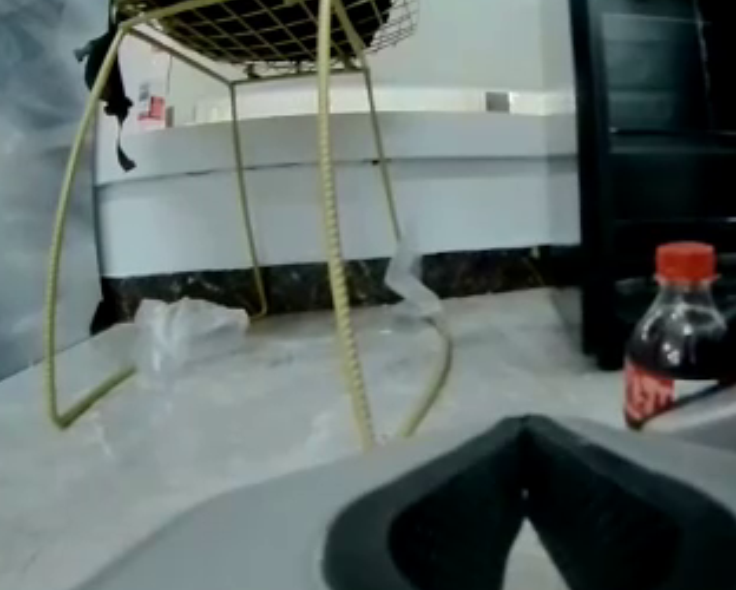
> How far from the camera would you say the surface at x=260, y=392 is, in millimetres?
Roughly 414 mm
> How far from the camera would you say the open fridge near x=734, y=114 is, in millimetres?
Roughly 361 mm
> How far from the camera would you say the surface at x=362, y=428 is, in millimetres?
Roughly 262 mm
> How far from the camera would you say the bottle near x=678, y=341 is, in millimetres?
Roughly 120 mm
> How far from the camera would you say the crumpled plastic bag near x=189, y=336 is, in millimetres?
Roughly 471 mm
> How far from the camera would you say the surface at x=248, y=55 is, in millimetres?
Roughly 473 mm
